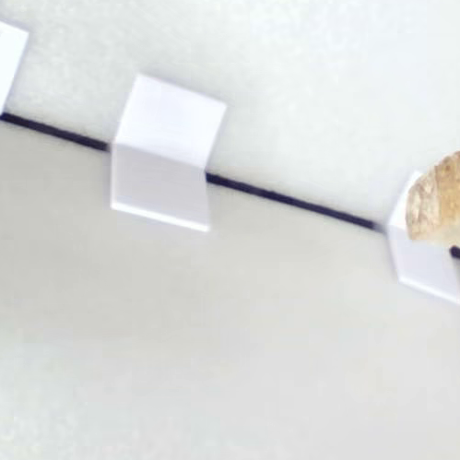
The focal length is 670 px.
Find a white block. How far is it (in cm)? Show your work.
Position in the image: (171, 118)
Edges: (116, 139), (207, 162)
Span in the image = sqrt((207 - 116)**2 + (162 - 139)**2) = 94 px
Actual span ~ 7.1 cm
Depth = focal length * actual span / span in the image = 670 * 7.1 / 94 = 50.6 cm
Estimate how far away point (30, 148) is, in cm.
46.0
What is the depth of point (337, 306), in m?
0.52
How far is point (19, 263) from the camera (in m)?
0.41
